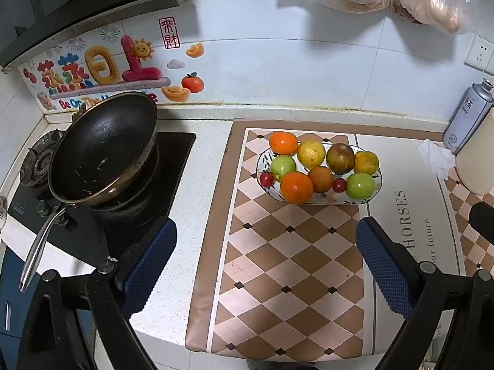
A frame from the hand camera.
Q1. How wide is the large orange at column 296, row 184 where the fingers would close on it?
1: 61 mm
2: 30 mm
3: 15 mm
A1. 1

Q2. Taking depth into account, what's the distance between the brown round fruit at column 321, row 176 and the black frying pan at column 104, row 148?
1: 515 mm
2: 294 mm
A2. 1

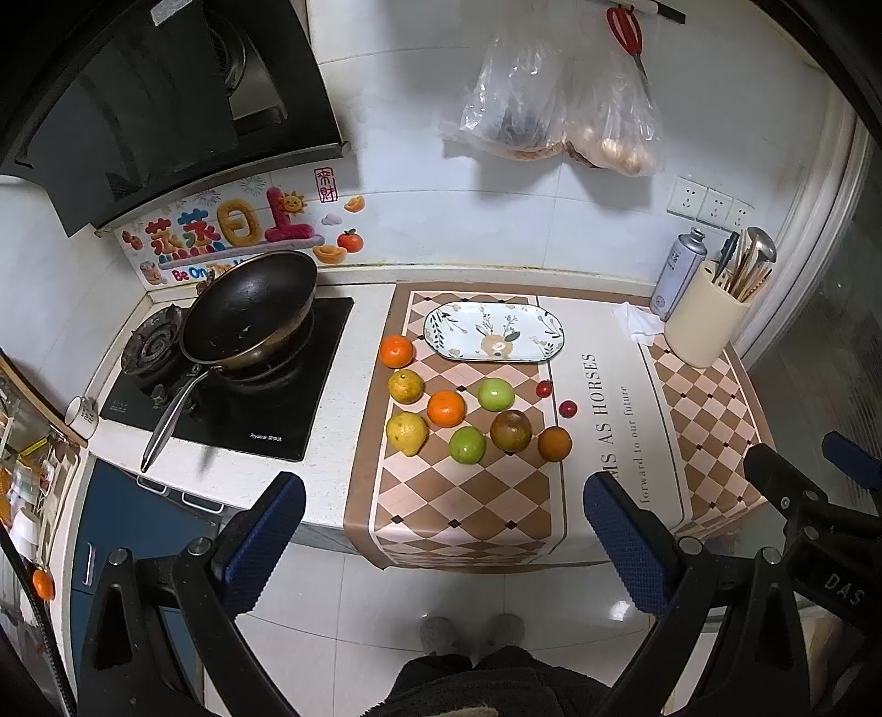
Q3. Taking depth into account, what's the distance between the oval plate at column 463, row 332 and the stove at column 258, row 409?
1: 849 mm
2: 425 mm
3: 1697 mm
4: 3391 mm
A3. 2

